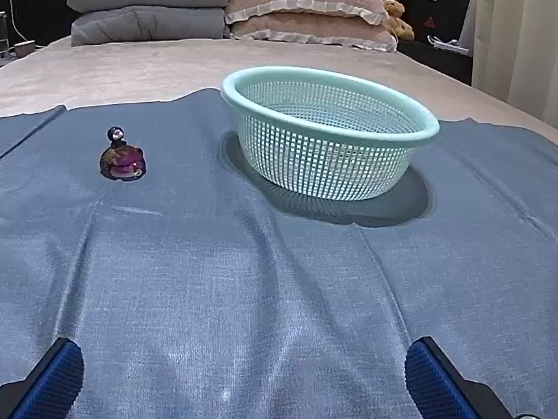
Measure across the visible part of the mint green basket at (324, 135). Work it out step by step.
Physical span ≈ 14.7 cm
Opposite edges: (237, 117), (412, 152)
Apparent span = √((412 - 237)² + (152 - 117)²) = 178 px
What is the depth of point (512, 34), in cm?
128.8
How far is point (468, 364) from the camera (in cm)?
19.8
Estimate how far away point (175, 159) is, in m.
0.401
